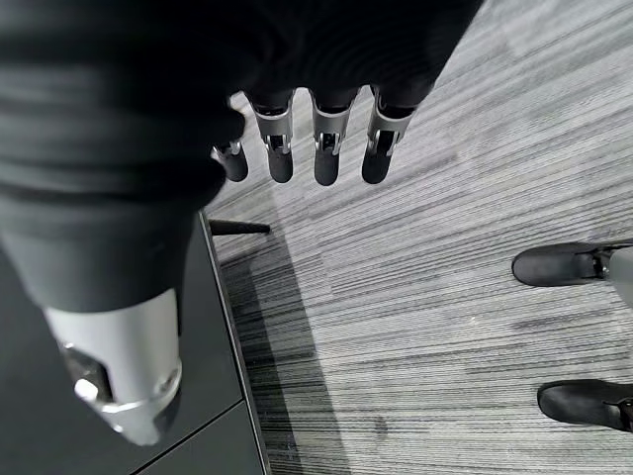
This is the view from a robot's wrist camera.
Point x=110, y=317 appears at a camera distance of 6.2 centimetres.
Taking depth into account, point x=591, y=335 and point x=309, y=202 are 54.3 centimetres apart.
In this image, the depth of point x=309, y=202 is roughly 71.6 centimetres.
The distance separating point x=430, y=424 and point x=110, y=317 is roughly 68.8 centimetres.
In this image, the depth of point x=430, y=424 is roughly 60.1 centimetres.
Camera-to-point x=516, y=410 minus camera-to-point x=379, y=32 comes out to 45.7 centimetres.
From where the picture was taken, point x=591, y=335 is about 46.6 centimetres away.
